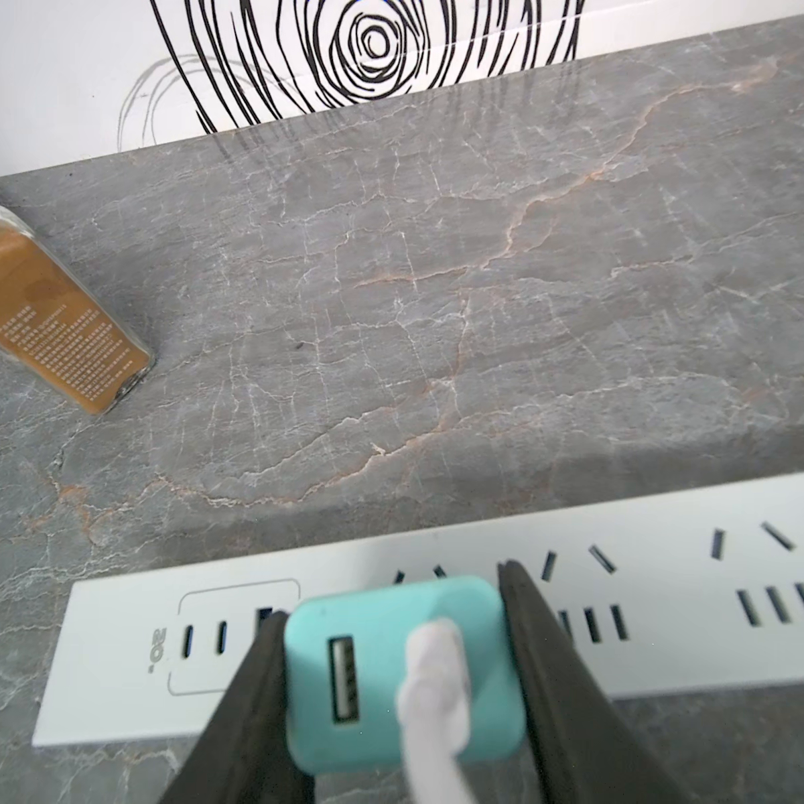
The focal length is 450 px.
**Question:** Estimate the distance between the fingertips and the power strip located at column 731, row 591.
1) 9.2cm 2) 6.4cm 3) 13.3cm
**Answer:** 1)

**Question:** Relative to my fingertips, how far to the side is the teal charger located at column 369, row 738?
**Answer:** 0.4cm to the left.

